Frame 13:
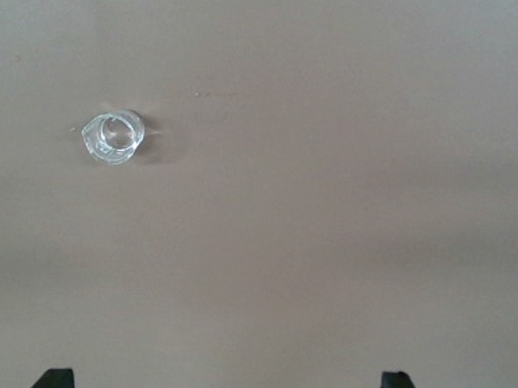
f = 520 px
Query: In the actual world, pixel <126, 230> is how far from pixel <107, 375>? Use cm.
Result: 19.2 cm.
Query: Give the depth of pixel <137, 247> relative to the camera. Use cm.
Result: 59.1 cm.
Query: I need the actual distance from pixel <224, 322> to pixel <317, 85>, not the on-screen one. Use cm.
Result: 29.4 cm.
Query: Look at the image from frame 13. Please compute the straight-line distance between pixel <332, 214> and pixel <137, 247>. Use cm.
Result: 22.2 cm.
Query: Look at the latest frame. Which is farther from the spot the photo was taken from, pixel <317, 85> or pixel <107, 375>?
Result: Pixel <107, 375>.
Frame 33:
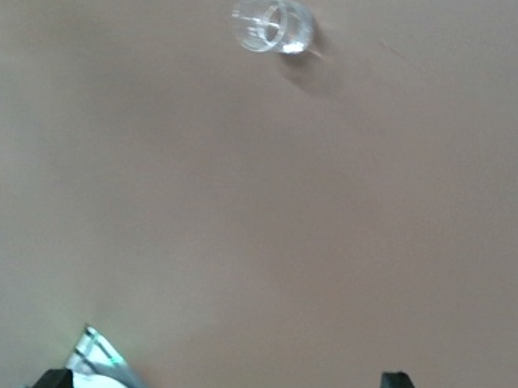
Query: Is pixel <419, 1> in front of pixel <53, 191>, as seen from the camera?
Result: Yes.
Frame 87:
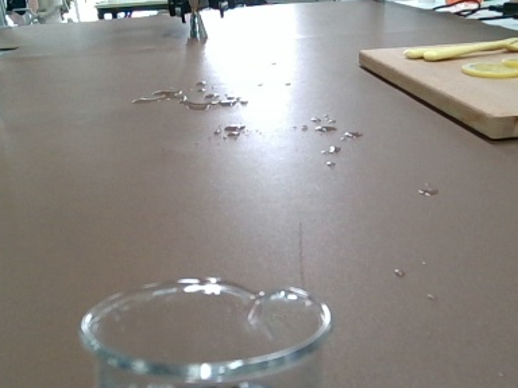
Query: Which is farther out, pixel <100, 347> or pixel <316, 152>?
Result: Pixel <316, 152>.
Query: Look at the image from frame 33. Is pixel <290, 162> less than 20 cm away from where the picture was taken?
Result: No.
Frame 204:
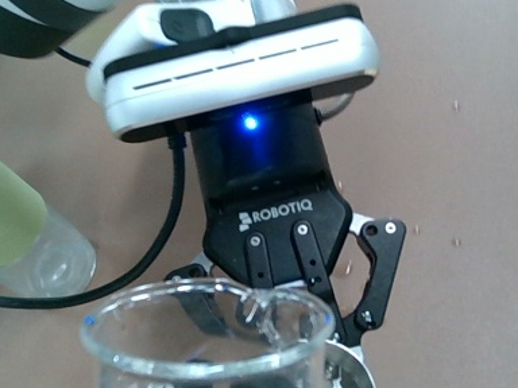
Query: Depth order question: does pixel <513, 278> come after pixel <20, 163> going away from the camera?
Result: No.
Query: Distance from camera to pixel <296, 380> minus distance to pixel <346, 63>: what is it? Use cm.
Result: -8.3 cm.
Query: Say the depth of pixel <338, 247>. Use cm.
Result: 23.1 cm.
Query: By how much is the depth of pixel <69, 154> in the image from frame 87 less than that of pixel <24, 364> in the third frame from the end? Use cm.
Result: 34.6 cm.
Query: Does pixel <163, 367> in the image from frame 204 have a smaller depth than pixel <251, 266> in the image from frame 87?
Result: Yes.
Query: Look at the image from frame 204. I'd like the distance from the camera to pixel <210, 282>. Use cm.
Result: 15.9 cm.
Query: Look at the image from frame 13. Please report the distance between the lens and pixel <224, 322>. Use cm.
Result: 61.9 cm.
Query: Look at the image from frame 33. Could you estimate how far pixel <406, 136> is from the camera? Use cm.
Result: 42.7 cm.
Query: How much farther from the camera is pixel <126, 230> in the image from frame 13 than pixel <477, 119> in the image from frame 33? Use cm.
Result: 18.8 cm.
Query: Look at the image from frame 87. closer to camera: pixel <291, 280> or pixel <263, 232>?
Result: Pixel <291, 280>.
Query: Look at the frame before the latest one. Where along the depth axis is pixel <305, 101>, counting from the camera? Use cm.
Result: 51.2 cm.
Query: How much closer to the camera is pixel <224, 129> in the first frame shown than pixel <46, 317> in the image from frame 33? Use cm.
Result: 15.9 cm.
